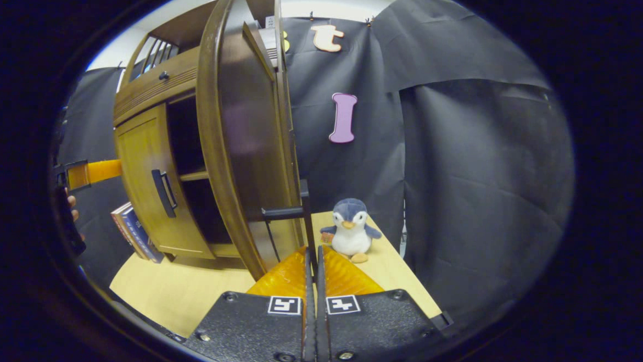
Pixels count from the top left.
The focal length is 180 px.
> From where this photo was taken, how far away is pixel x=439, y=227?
Roughly 64.0 centimeters from the viewpoint.
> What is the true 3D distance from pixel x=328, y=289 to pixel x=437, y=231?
It's about 80.4 centimeters.
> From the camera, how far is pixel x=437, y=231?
Maybe 65.0 centimeters.
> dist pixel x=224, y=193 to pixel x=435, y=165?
Somewhere around 79.0 centimeters.
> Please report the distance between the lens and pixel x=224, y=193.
I'd estimate 8.4 centimeters.
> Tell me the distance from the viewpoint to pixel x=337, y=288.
7.7 centimeters.
